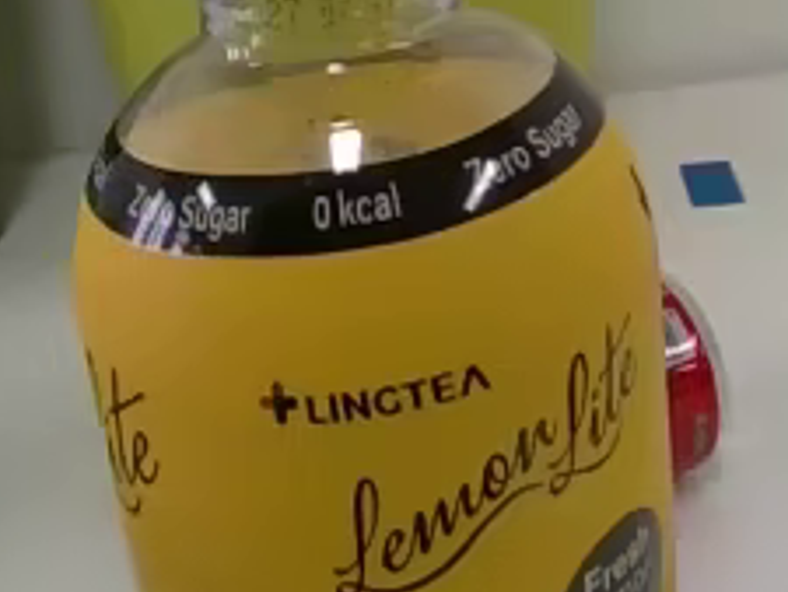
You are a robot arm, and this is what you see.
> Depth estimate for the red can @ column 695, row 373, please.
Approx. 323 millimetres
